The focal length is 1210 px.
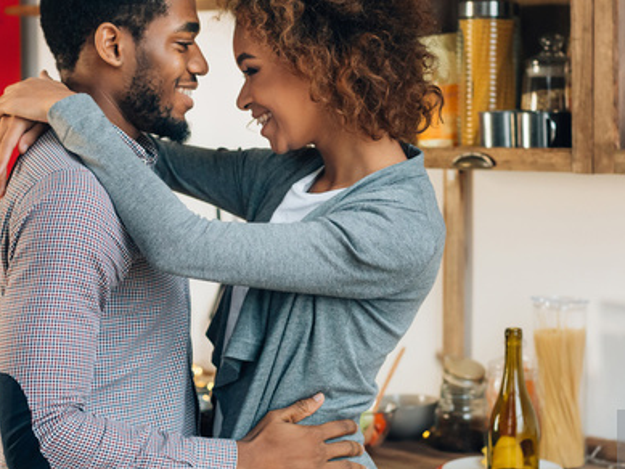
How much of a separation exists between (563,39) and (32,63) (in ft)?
6.03

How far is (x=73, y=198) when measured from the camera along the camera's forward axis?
4.72 feet

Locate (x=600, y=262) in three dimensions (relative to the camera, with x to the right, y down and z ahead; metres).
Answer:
(0.58, 0.06, 2.42)

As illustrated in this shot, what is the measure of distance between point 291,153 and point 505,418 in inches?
22.9

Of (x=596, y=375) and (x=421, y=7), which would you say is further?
(x=596, y=375)

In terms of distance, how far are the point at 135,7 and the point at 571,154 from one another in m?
0.83

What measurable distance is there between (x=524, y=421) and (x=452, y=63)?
72 centimetres

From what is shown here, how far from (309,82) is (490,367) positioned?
96 centimetres

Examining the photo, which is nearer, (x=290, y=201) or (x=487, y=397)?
(x=290, y=201)

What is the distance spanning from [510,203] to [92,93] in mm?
1190

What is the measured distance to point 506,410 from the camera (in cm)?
202

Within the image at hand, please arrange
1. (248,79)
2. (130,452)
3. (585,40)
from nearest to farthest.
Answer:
1. (130,452)
2. (248,79)
3. (585,40)

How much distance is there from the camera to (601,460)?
2402 mm

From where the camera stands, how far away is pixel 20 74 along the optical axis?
11.8 ft

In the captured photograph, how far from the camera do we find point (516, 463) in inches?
79.2

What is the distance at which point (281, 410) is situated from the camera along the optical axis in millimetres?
1576

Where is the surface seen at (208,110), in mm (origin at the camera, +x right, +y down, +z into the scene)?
(-267, -319, 3122)

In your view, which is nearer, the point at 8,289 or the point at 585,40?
the point at 8,289

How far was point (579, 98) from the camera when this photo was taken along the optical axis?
2023 millimetres

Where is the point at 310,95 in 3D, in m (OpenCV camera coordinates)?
(0.00, -0.19, 1.64)

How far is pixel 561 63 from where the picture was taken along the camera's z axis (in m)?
2.22

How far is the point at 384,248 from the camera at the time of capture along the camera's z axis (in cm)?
151

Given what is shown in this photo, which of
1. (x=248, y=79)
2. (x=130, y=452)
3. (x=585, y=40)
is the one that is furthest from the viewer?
(x=585, y=40)
